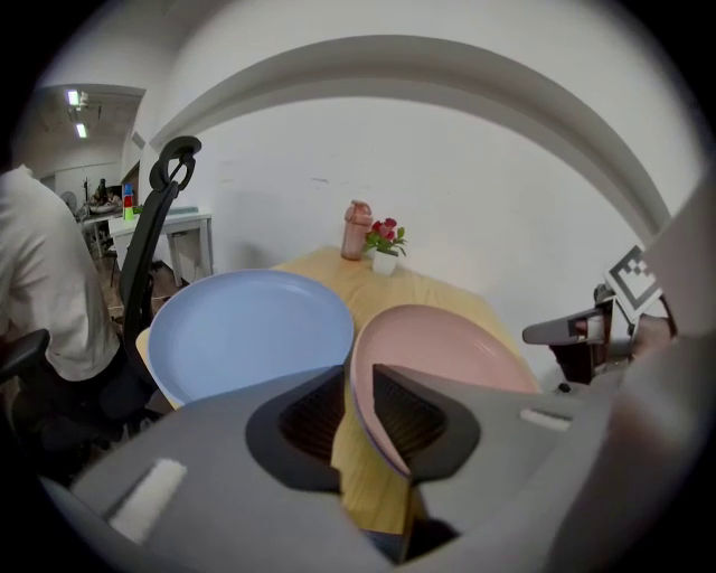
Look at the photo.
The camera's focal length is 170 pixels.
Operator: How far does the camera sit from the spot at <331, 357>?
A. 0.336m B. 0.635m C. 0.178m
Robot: C
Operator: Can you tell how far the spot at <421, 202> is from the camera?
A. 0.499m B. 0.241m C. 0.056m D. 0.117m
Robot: A
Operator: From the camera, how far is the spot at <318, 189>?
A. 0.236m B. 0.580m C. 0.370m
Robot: B
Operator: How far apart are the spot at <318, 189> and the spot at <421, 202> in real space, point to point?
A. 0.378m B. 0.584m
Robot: A
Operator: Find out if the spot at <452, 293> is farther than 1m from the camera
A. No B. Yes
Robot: A
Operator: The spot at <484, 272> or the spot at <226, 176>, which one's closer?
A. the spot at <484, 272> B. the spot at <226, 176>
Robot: A
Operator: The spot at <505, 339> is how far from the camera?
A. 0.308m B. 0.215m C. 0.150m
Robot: A
